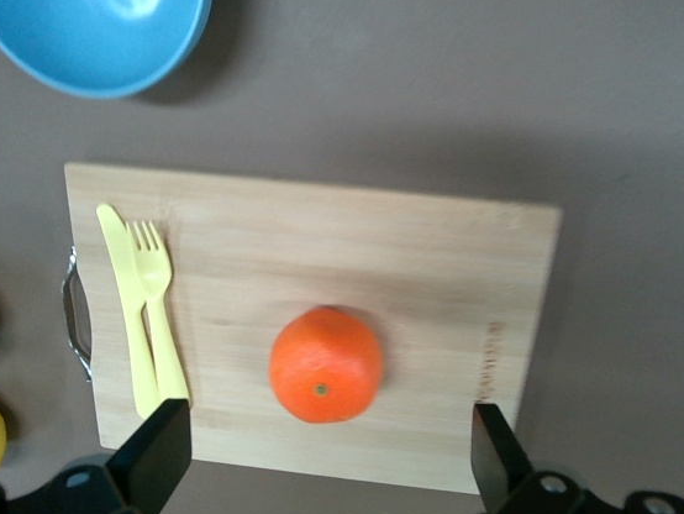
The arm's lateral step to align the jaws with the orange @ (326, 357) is 0.011 m left.
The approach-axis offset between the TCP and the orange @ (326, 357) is 0.126 m.
